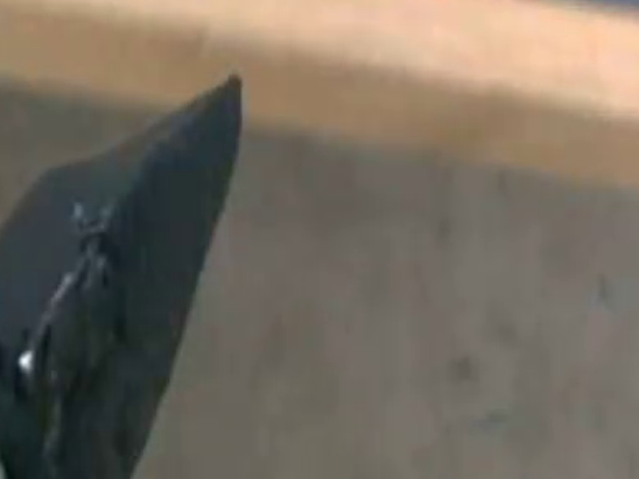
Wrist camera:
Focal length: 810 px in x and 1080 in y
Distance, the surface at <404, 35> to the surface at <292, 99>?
29 millimetres

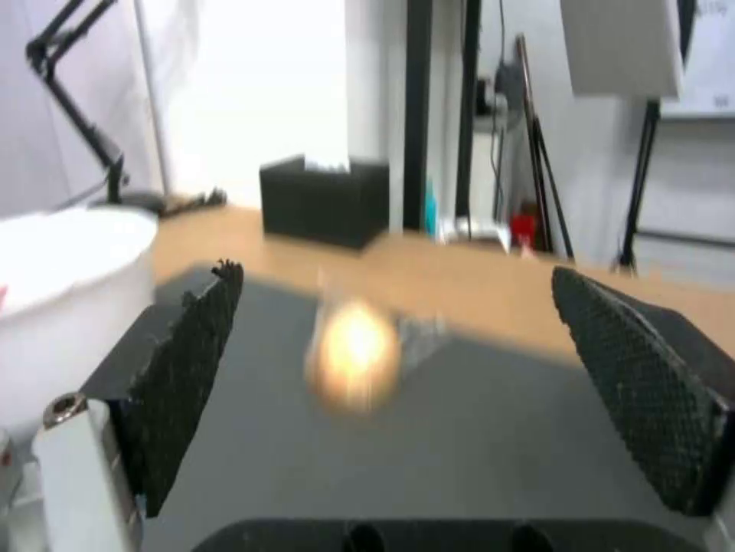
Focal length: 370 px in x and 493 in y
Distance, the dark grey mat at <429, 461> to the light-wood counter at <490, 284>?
284 millimetres

